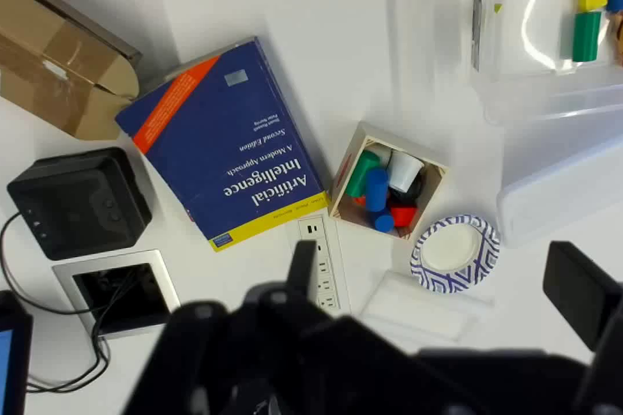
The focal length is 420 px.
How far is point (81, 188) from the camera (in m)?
0.518
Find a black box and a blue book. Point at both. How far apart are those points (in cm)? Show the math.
Black box: at (81, 202), depth ≈ 52.7 cm
Blue book: at (223, 147), depth ≈ 54.6 cm
Offset in the image plane ≈ 18.6 cm
Depth offset = 54.6 - 52.7 = 1.9 cm
Distance = √(offset in the image plane² + depth offset²) = √(18.6² + 1.9²) = 18.7 cm
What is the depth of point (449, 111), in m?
0.620
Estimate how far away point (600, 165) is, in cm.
60.1
